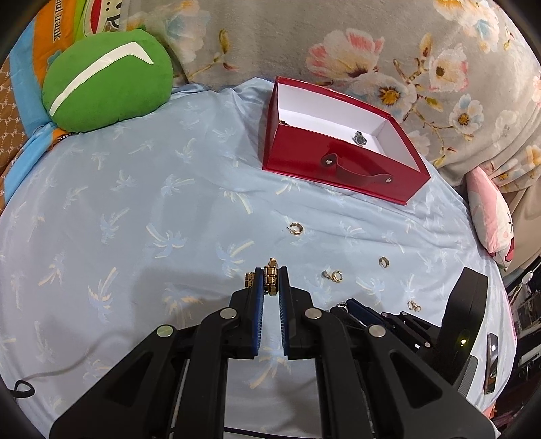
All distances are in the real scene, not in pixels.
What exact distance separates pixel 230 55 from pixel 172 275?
522mm

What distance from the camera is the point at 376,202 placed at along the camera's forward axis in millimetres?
363

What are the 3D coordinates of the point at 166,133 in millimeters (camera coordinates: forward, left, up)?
(330, 194, 160)

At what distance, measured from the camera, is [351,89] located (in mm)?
471

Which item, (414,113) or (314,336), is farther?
(414,113)

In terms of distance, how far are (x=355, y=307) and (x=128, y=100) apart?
555 mm

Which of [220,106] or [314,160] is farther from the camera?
[220,106]

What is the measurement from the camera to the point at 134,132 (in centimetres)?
31.8

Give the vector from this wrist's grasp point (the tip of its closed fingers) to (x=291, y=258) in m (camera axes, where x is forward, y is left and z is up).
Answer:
(0.111, -0.026, -0.011)

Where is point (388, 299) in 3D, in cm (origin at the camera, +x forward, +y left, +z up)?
(23.5, -16.0, -11.0)

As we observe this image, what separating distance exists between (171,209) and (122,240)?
0.07m

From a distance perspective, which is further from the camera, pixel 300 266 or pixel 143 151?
pixel 143 151

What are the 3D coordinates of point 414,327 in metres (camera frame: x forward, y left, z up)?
(0.156, -0.150, -0.113)

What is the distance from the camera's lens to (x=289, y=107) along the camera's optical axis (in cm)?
47.1

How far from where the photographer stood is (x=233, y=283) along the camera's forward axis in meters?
0.20

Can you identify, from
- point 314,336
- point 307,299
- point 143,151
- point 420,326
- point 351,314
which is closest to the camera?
point 314,336

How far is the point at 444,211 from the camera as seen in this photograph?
1.531 feet

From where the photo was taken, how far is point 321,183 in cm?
34.4

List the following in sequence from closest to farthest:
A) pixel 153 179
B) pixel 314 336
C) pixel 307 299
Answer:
pixel 314 336, pixel 307 299, pixel 153 179

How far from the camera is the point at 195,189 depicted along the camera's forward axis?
10.59 inches

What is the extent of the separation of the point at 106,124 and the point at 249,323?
49.0cm

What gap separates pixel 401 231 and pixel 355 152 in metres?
0.17

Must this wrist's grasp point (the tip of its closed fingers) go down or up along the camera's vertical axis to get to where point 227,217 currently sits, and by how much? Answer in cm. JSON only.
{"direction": "up", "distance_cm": 3.7}

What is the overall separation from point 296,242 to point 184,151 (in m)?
0.23

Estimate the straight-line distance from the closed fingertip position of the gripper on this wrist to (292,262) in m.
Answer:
0.11

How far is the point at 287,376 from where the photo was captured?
0.15 metres

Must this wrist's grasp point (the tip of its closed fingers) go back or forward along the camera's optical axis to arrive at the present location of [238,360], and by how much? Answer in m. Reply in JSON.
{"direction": "forward", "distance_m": 0.024}
